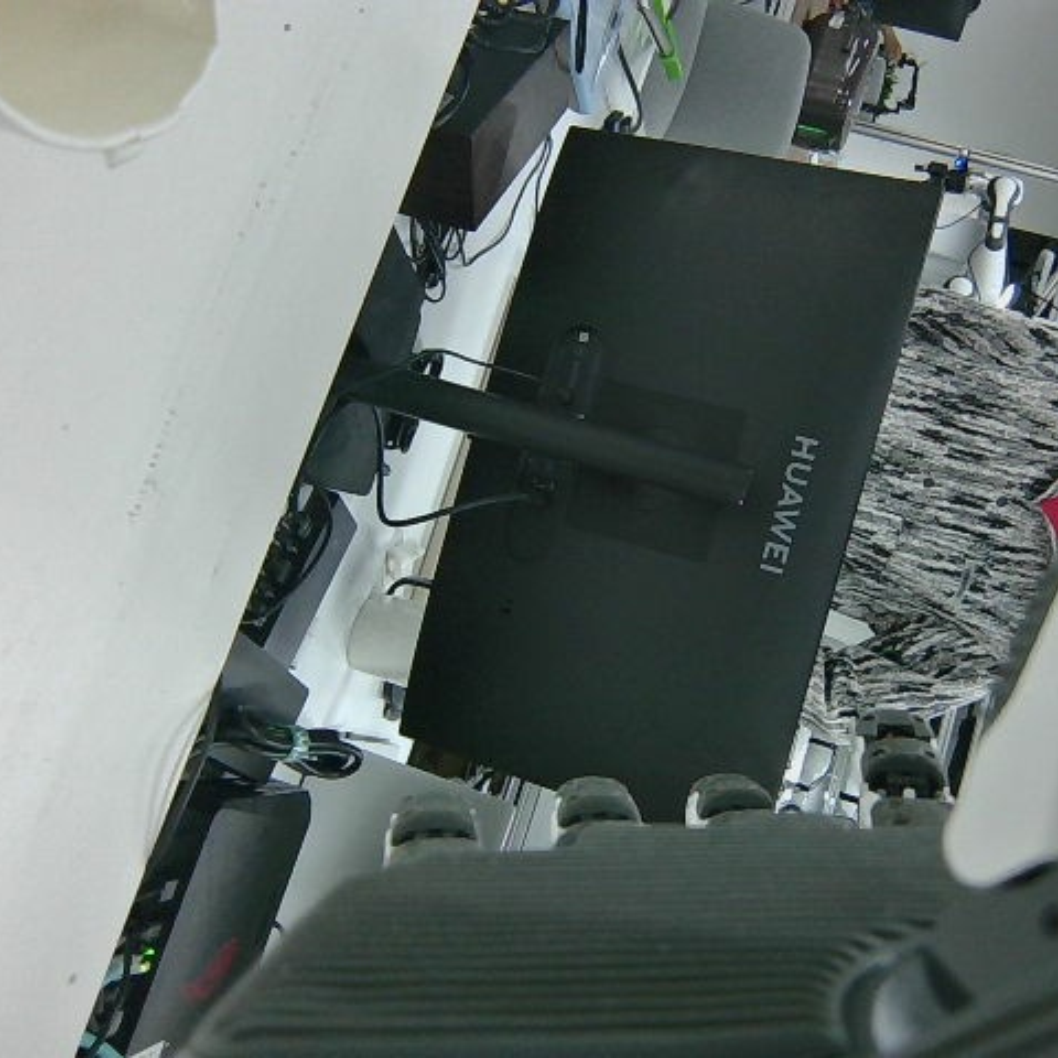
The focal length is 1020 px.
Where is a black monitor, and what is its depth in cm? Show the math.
Position in the image: (710, 298)
Endpoints: (524, 778), (698, 149)
Size in pixels = sqrt((698 - 524)^2 + (778 - 149)^2) = 653 px
Real size: about 52.4 cm
Distance = focal length * real size / size in pixels = 1020 * 52.4 / 653 = 81.8 cm
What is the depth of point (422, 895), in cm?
10.4
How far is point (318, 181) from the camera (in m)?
0.553
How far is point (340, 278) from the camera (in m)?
0.605
